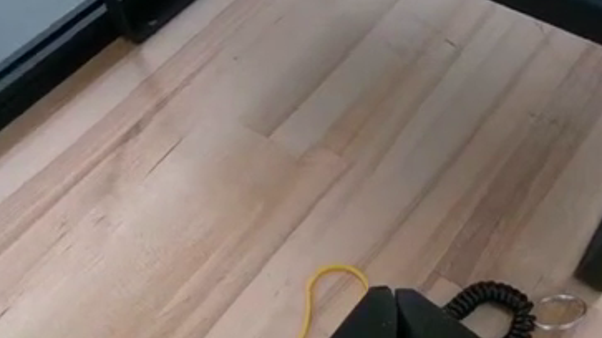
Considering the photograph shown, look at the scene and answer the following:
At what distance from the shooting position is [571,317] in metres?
0.224

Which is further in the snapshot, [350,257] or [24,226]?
[24,226]

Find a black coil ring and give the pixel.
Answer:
(491,313)

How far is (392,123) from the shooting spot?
0.299 m

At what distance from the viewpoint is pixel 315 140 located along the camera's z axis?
0.974 feet

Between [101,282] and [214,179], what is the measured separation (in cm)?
7.5

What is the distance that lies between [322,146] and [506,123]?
0.335 ft

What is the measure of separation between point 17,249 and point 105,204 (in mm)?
47

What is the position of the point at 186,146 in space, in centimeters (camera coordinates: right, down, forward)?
(-6.2, -1.2, 30.3)

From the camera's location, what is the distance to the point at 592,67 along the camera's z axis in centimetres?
30.8

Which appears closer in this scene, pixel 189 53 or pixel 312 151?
pixel 312 151

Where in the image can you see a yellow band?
(309, 310)

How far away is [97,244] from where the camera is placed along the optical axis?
27.2cm

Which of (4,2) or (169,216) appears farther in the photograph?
(4,2)

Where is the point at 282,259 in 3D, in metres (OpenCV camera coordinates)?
(-0.008, 0.043, 0.256)

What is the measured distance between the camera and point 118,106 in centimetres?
32.6

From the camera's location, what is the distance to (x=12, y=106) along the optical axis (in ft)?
1.064

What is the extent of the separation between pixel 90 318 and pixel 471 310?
0.174 m

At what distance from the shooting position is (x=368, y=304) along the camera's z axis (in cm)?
9.3
